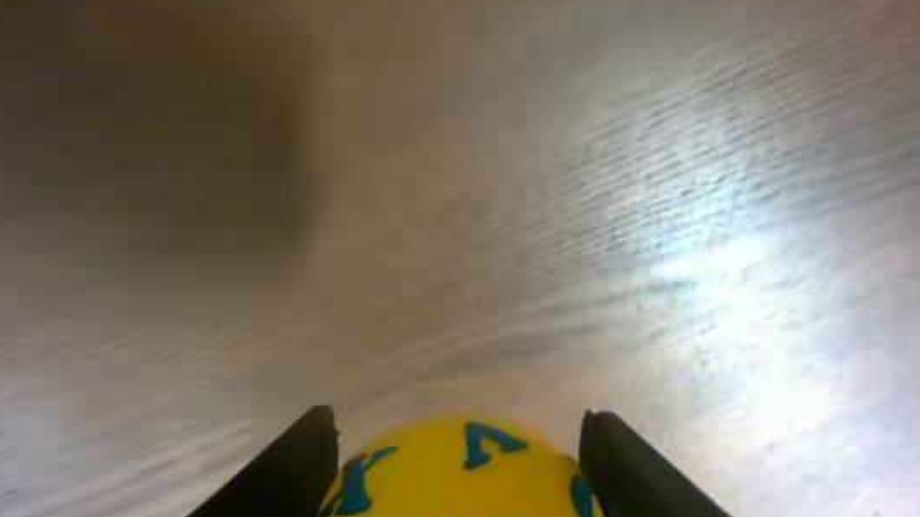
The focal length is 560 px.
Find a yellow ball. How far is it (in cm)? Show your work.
Location: (458, 480)
Edges: (336, 480), (583, 480)
Size in pixels = 583 - 336 = 247 px
Actual size ≈ 3.8 cm
Distance from the camera = focal length × actual size / size in pixels = 560 × 3.8 / 247 = 8.6 cm
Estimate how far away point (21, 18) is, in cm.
11.3
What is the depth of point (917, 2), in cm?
14.2
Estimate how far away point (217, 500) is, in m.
0.061
